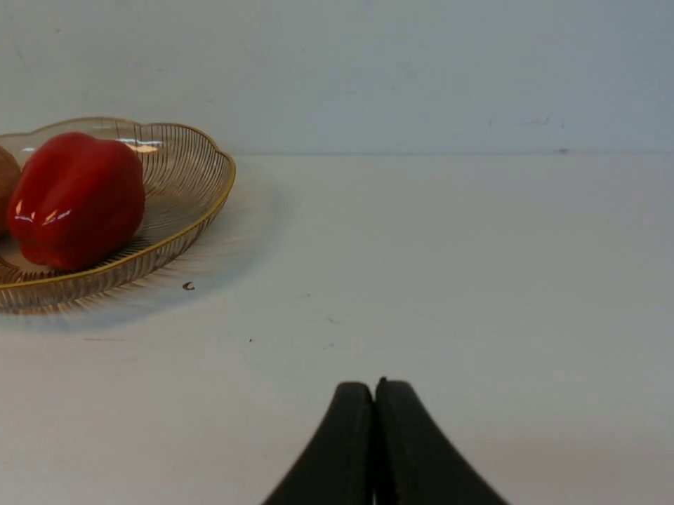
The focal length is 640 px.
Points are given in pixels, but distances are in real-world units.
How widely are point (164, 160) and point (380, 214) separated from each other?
18.6cm

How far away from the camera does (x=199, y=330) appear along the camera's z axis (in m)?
0.38

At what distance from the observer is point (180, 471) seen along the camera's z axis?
0.29 meters

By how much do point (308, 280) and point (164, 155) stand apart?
0.634ft

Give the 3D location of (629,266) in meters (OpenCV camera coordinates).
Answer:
(0.190, 0.009, 0.412)

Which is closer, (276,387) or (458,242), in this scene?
(276,387)

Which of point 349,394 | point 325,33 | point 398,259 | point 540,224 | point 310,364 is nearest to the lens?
point 349,394

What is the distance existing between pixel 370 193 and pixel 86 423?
0.28 m

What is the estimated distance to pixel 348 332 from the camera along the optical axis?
369 mm

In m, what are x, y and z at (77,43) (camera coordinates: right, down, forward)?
(-0.215, -0.174, 0.540)

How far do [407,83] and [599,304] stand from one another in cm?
25.7

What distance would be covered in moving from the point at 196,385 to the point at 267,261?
0.395 ft

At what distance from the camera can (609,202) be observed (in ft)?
1.59

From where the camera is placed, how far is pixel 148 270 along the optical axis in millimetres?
423

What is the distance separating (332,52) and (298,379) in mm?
301

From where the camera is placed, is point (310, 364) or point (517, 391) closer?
point (517, 391)

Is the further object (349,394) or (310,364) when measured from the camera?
(310,364)

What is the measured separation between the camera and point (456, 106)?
1.801ft

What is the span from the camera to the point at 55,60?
551 millimetres

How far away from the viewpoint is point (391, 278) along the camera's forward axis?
413mm

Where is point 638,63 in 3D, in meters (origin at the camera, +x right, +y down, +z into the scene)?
(0.245, -0.154, 0.517)

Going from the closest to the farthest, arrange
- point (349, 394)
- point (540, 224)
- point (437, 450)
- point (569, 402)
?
point (437, 450)
point (349, 394)
point (569, 402)
point (540, 224)

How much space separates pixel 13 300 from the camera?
0.38m
